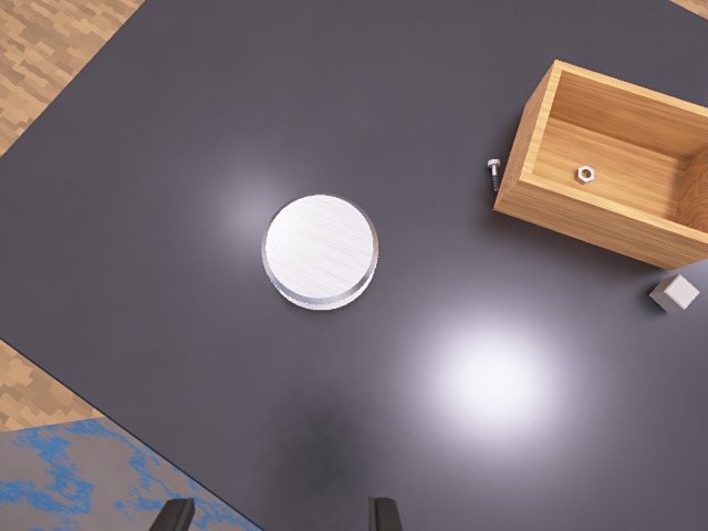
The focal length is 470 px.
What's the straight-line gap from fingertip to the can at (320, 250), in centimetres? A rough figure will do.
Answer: 22 cm
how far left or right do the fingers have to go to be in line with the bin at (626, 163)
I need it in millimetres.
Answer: 251 mm right
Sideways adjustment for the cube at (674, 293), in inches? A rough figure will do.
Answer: 10 in right
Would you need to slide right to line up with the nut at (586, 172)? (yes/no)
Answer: yes
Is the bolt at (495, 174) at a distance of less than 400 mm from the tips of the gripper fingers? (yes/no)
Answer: yes
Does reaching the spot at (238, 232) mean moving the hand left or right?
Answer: left
